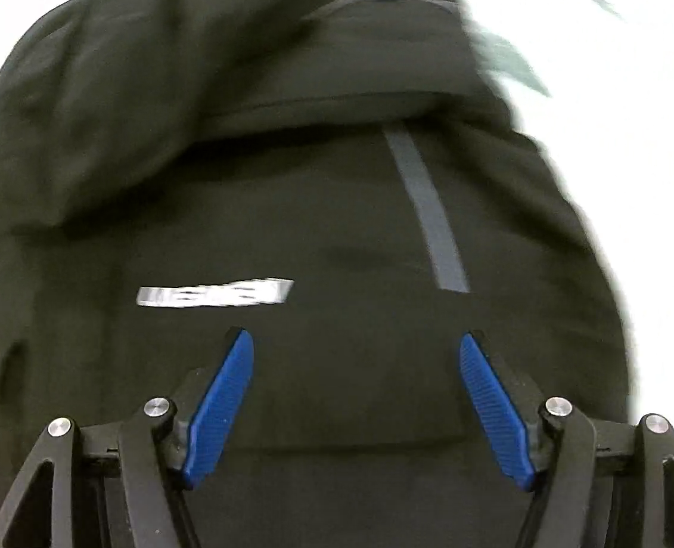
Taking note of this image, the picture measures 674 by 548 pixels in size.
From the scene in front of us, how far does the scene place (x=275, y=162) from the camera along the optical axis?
0.577 feet

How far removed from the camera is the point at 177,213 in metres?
0.17

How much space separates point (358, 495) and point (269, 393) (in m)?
0.05

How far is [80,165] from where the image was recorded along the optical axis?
0.15 meters

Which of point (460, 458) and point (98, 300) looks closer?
point (460, 458)

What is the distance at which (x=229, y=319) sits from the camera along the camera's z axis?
0.481 feet

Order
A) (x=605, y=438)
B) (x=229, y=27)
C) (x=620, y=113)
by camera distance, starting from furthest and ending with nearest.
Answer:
(x=620, y=113)
(x=229, y=27)
(x=605, y=438)

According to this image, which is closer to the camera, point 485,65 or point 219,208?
point 219,208

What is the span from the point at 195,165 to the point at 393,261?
0.383ft

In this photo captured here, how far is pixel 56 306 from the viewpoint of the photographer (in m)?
0.16

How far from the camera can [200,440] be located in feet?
0.23

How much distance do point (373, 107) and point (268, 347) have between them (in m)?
0.12

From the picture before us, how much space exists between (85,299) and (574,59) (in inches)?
14.24

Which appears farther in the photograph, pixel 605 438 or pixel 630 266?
pixel 630 266

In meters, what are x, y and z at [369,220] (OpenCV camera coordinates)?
(0.014, -0.023, 0.158)

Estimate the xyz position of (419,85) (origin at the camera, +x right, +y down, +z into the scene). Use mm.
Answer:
(41, -94, 164)

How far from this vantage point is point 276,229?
0.16 m

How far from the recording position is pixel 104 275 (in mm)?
161

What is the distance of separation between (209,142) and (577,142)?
0.22m

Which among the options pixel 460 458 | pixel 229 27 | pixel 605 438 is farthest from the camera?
pixel 229 27

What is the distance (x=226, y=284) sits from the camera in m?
0.15

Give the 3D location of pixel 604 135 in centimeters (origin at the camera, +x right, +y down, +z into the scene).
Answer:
(17.2, -8.5, 17.7)

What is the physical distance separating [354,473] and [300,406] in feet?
0.11
